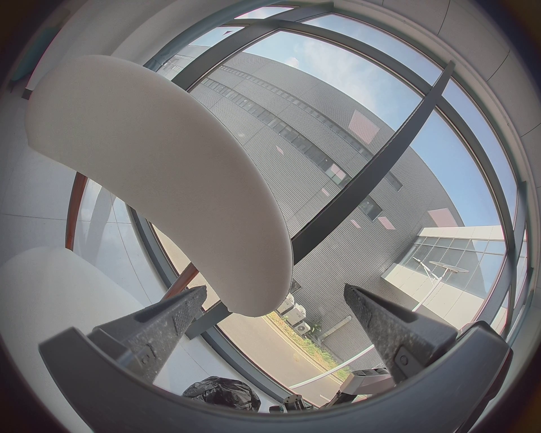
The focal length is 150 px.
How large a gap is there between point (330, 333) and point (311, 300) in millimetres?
226

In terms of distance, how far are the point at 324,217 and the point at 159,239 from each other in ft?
3.243

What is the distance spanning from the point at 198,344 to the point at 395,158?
4.018 feet

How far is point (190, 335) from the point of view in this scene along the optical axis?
21.38 inches

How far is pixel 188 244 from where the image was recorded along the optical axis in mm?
202

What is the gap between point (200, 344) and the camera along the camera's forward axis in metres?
0.569

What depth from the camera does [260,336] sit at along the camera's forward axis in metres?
0.646

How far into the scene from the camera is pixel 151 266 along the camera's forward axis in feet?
2.289

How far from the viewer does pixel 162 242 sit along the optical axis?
811 mm

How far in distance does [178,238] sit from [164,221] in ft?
0.115

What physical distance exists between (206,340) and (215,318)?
0.943 ft

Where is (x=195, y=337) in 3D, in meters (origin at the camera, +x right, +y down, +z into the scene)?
(-0.392, 0.638, 0.586)

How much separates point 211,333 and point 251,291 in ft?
2.448

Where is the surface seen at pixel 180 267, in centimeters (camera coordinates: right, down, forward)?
(-53.6, 30.6, 76.6)

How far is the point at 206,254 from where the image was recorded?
0.646 feet

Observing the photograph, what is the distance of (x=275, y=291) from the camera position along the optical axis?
183 millimetres

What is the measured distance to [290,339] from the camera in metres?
0.615

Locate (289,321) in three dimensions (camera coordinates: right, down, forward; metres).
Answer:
(0.098, 0.522, 0.630)
